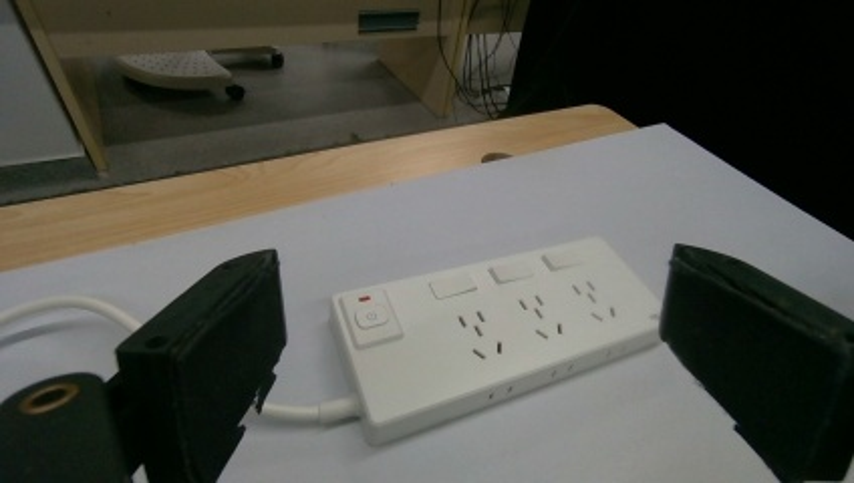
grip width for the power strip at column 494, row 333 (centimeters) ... 8.7
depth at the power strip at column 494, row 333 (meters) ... 0.261
